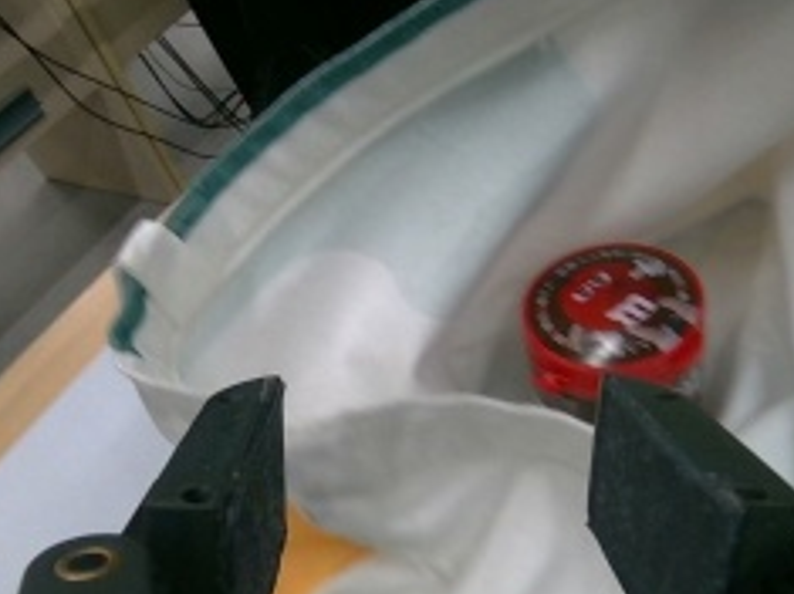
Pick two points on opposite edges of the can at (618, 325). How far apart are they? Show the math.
Actual size ≈ 6.2 cm
Edges: (527, 349), (704, 304)
Size in the image = √((704 − 527)² + (349 − 304)²) = 183 px
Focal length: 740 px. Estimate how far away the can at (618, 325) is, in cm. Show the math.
Depth = focal length × actual size ÷ size in the image = 740 × 6.2 ÷ 183 = 25.1 cm
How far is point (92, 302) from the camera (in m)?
0.532
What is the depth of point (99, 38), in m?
1.453
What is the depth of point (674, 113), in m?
0.265
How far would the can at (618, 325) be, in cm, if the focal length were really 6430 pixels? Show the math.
Depth = focal length × actual size ÷ size in the image = 6430 × 6.2 ÷ 183 = 217.8 cm
